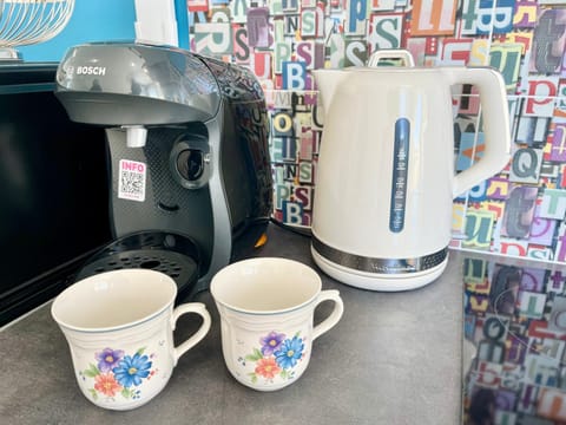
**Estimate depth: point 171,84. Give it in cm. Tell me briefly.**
Point 171,84 lies at roughly 53.1 centimeters from the camera.

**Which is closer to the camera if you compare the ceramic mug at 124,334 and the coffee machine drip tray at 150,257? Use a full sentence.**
Of the ceramic mug at 124,334 and the coffee machine drip tray at 150,257, nearest the camera position is the ceramic mug.

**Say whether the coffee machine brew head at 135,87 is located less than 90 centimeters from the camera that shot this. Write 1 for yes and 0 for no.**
1

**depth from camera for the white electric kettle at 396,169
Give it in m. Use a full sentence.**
The white electric kettle at 396,169 appears at a camera distance of 0.593 meters.

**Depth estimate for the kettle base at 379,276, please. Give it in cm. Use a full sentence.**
The estimated depth of the kettle base at 379,276 from the camera is 62.4 centimeters.

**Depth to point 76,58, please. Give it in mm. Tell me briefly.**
Point 76,58 sits 525 millimeters from the camera.

